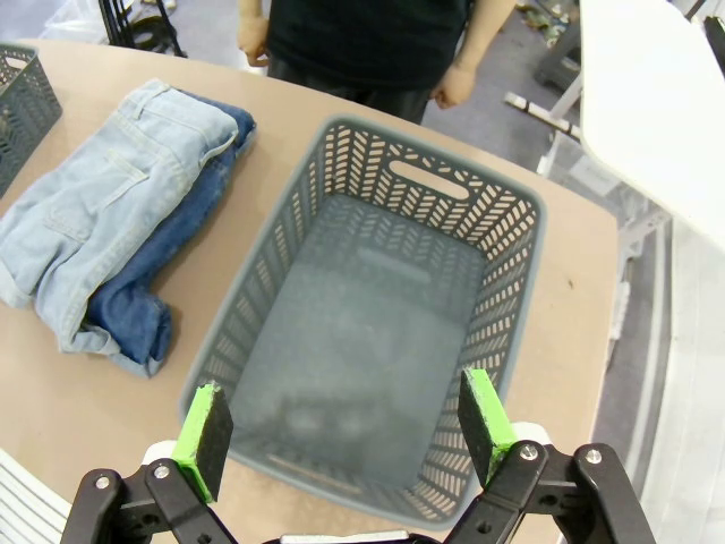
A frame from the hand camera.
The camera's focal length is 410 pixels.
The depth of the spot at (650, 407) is 128.9 cm.
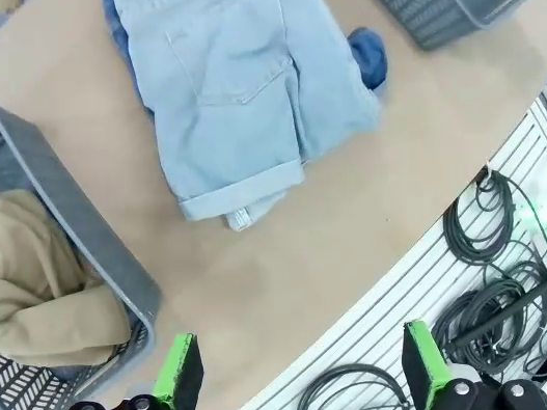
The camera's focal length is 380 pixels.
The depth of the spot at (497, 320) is 59.9 cm.
